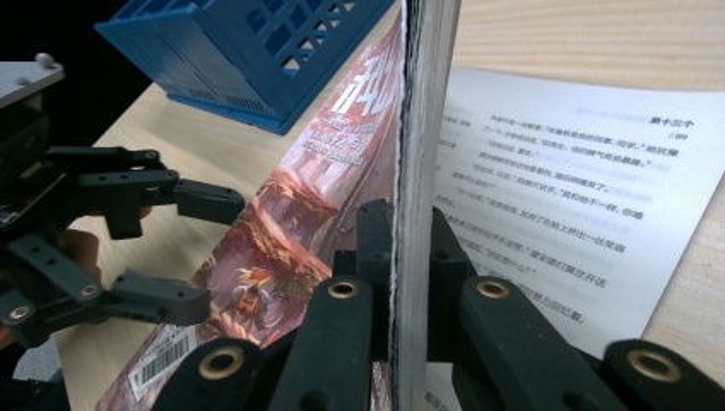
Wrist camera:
Relative to the camera, the printed sheet at (554, 197) sits at a depth of 14.2 centimeters.
Measured from the camera, the point at (380, 334) is 7.5 centimeters away.
The picture puts the point at (320, 209) at a depth of 18.7 centimeters.
The z-distance from the camera to the point at (654, 142) is 13.5 centimeters.
